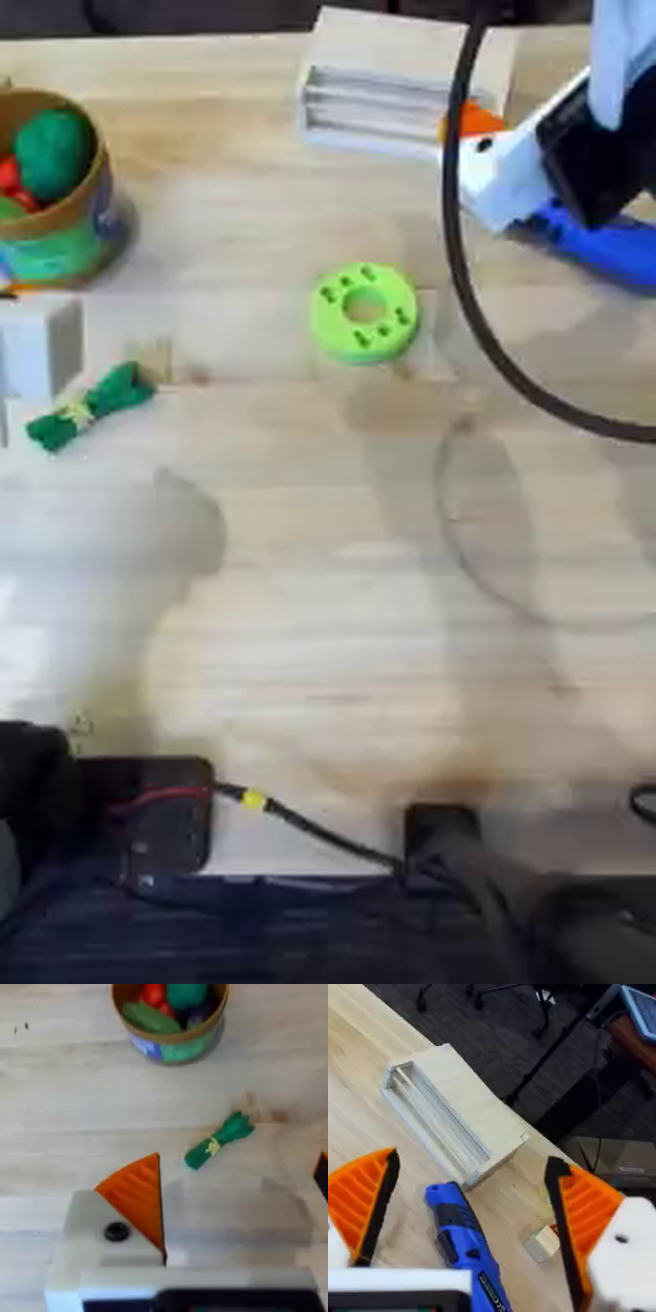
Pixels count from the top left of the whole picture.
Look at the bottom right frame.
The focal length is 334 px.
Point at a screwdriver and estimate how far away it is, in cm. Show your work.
Position in the image: (463, 1241)
Endpoints: (445, 1259), (485, 1241)
Size in the image = √((485 − 445)² + (1259 − 1241)²) = 44 px
Actual size ≈ 4.7 cm
Depth = focal length × actual size / size in the image = 334 × 4.7 / 44 = 35.7 cm
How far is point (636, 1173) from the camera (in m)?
1.85
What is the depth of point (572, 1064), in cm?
242.6
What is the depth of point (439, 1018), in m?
2.03
